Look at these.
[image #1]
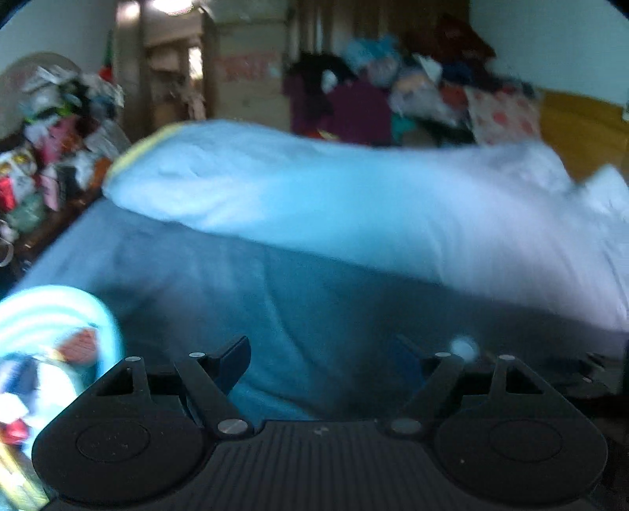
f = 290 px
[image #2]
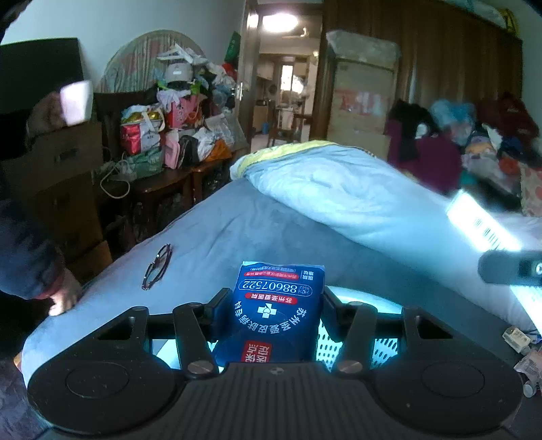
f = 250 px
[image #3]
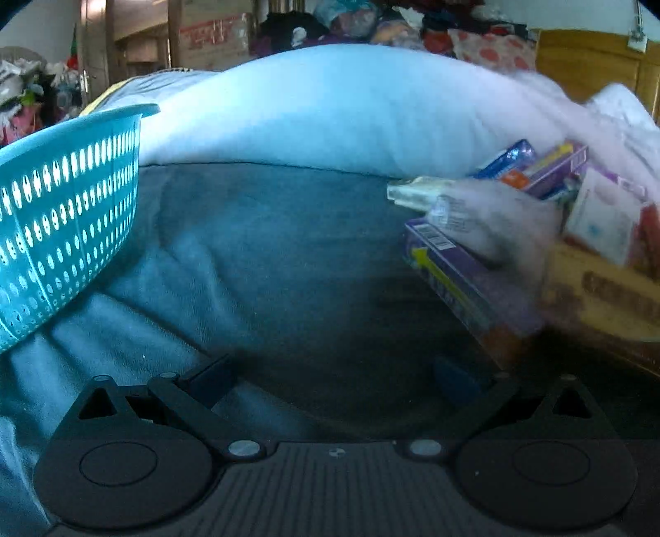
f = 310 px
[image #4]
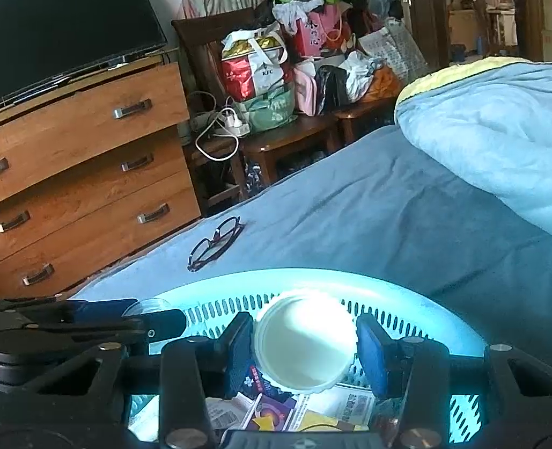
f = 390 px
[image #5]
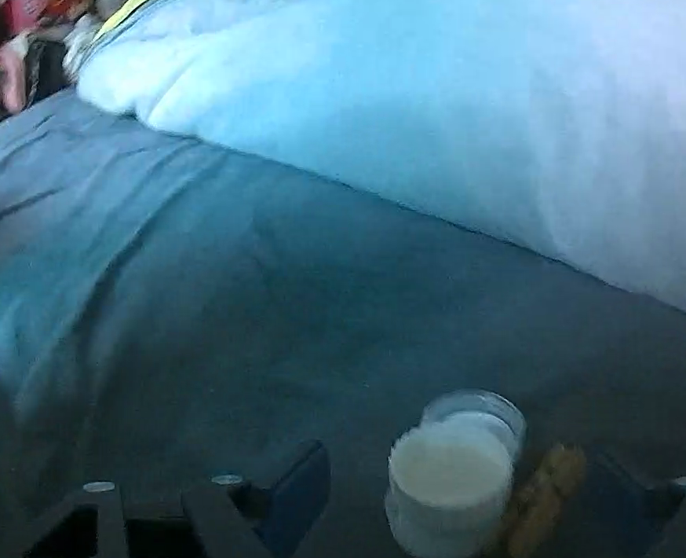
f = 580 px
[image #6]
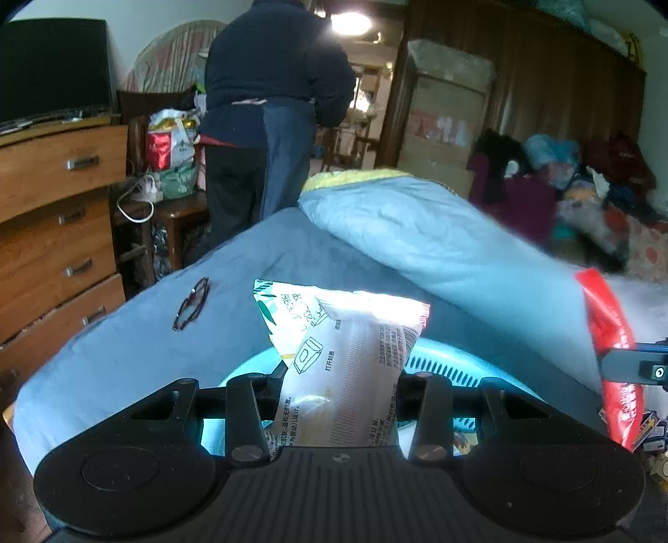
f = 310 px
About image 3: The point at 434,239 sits 0.207 m from the camera.
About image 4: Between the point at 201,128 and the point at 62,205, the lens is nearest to the point at 62,205.
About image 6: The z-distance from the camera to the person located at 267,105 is 0.903 m.
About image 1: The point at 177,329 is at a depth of 0.399 m.
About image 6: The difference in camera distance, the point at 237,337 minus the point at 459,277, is -0.227 m.
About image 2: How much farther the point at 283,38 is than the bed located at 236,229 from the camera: 1.949 m.
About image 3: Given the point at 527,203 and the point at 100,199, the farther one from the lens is the point at 527,203.
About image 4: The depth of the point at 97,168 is 1.187 m.
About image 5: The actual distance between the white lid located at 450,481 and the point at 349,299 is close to 0.183 m.
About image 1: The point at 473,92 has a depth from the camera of 1.154 m.
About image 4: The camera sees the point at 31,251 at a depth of 1.112 m.
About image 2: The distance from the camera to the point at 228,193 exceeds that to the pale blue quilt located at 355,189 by 0.130 m.
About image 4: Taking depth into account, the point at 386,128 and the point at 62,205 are 1.024 m apart.
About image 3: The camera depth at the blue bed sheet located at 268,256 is 0.226 m.
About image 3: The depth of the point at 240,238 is 0.248 m.
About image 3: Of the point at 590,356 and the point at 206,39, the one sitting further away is the point at 206,39.
